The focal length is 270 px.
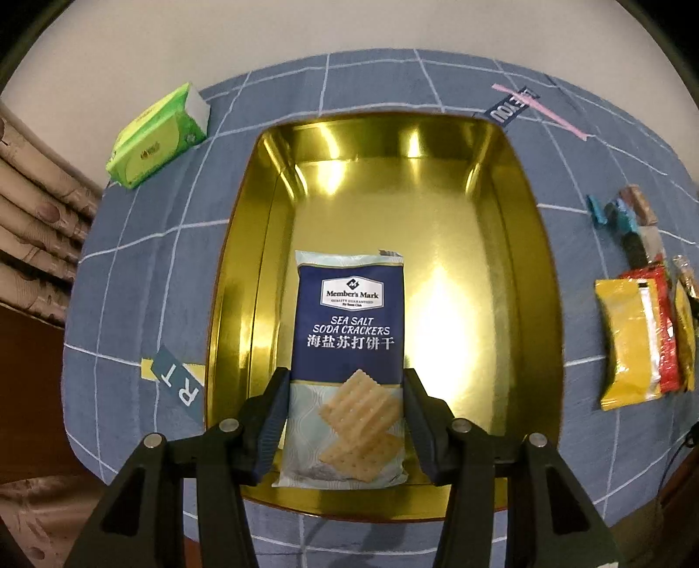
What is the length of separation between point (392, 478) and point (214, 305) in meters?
0.12

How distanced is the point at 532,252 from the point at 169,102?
38.5 cm

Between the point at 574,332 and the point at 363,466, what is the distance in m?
0.17

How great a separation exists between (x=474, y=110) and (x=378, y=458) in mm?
305

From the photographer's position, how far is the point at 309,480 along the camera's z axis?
0.10 meters

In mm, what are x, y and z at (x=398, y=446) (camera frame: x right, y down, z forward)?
(23, 61, 100)

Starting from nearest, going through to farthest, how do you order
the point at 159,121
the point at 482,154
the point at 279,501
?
the point at 279,501, the point at 482,154, the point at 159,121

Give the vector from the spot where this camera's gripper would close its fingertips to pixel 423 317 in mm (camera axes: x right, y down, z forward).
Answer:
(48, -25, 27)

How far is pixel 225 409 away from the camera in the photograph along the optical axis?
0.417 feet

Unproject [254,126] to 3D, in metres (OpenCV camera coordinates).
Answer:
(-0.098, -0.188, 0.233)

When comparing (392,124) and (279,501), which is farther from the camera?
(392,124)

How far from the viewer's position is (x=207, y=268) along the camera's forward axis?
191 millimetres

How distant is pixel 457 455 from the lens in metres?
0.06

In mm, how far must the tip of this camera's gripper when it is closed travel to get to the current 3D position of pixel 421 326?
57

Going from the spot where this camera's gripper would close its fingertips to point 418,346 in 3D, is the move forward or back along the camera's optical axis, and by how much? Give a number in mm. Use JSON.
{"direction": "forward", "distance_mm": 23}

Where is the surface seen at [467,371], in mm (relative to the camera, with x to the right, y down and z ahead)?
(73, 42, 145)

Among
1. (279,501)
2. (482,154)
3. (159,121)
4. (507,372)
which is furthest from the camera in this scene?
(159,121)

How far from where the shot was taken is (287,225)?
0.19 m

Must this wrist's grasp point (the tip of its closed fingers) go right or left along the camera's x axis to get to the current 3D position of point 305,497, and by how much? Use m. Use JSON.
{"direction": "left", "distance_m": 0.019}

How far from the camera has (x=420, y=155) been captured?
0.18m

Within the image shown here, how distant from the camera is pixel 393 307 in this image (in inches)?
4.88

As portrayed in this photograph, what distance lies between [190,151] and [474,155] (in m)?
0.30

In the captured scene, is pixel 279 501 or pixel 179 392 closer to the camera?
pixel 279 501

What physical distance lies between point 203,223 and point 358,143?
0.14 m

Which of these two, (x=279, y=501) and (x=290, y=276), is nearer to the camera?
(x=279, y=501)

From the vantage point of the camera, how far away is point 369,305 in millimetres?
124

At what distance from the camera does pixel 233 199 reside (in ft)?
0.68
